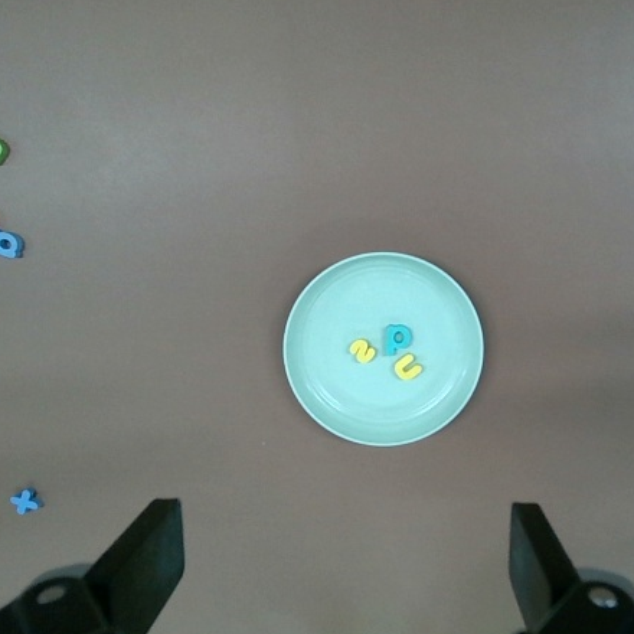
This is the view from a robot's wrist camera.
what in-plane offset gets the end effector aligned with the blue plate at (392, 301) in the wrist cam view

Right by 0.019 m and up by 0.023 m

the depth at the blue plate?

0.563 m

